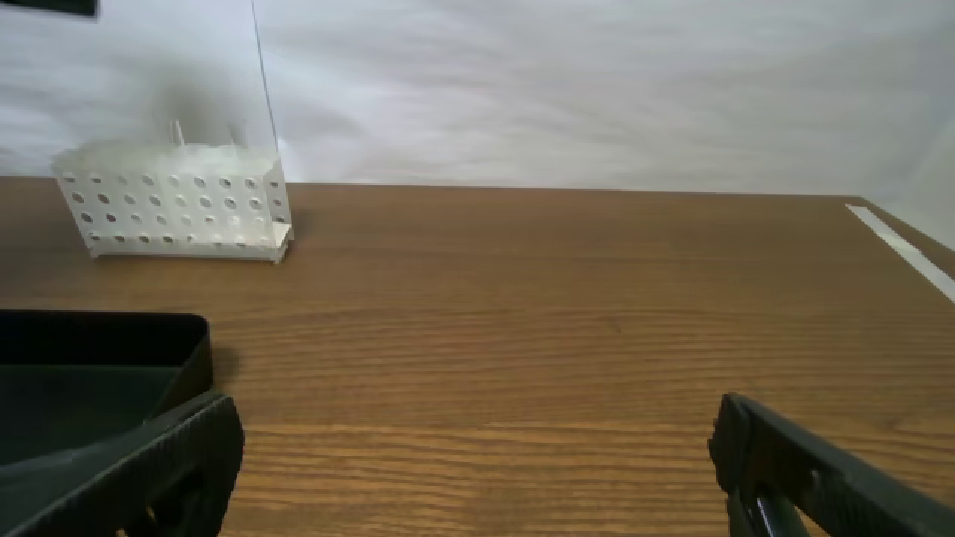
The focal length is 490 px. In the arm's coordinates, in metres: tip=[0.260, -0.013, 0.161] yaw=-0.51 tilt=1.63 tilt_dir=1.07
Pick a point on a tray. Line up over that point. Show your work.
Tray: pixel (90, 373)
Where the gripper would land: below the image
Gap right in the image ≈ -0.269 m
Gap up in the image ≈ 0.159 m
Image right, in the arm's axes = (cos(yaw), sin(yaw)) = (cos(-0.51), sin(-0.51)) = (0.873, -0.488)
Image up, in the arm's axes = (-sin(yaw), cos(yaw)) = (0.488, 0.873)
Move = gap right · image right + gap up · image up = -0.269 · (0.873, -0.488) + 0.159 · (0.488, 0.873) = (-0.157, 0.270) m
New position = tip + move = (0.260, -0.013) + (-0.157, 0.270) = (0.103, 0.257) m
Distance to move = √((-0.157)² + 0.270²) = 0.312 m
Lined up before moving (within 0.02 m)? 0.312 ≥ 0.02, so no
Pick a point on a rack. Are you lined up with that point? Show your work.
Rack: pixel (176, 202)
Where the gripper would land: below the image
Gap right in the image ≈ -0.288 m
Gap up in the image ≈ 0.316 m
Image right, in the arm's axes = (cos(yaw), sin(yaw)) = (cos(-0.51), sin(-0.51)) = (0.873, -0.488)
Image up, in the arm's axes = (-sin(yaw), cos(yaw)) = (0.488, 0.873)
Move = gap right · image right + gap up · image up = -0.288 · (0.873, -0.488) + 0.316 · (0.488, 0.873) = (-0.097, 0.416) m
New position = tip + move = (0.260, -0.013) + (-0.097, 0.416) = (0.163, 0.403) m
Distance to move = √((-0.097)² + 0.416²) = 0.427 m
Lined up (within 0.02 m)? 0.427 ≥ 0.02, so no
